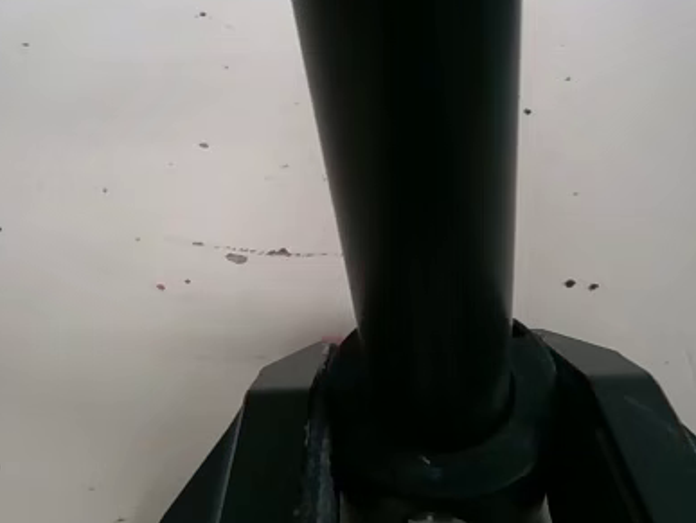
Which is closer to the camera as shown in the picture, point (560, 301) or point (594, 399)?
point (594, 399)

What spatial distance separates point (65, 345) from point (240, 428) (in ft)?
0.218

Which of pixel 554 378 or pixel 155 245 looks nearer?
pixel 554 378

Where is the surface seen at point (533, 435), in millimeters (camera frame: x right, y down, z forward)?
(20, 19, 76)

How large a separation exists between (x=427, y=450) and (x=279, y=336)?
2.04 inches

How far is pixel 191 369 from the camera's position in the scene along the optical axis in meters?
0.119

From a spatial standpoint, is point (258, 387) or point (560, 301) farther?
point (560, 301)

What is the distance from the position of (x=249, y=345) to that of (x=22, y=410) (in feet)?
0.125

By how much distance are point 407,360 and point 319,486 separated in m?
0.015

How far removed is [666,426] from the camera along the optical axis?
6.7 centimetres

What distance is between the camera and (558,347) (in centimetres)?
8.4

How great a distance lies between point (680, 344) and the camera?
0.116 m

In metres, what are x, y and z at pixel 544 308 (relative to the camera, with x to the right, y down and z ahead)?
(0.034, 0.008, 0.124)

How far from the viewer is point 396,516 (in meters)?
0.077

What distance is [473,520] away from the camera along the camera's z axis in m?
0.076

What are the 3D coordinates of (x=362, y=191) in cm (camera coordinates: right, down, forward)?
(0.1, -0.6, 6.0)

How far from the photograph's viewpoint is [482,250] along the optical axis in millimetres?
63

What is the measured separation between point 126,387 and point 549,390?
71 millimetres

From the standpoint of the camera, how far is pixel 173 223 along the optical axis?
0.474 ft

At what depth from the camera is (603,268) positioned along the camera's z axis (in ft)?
0.422
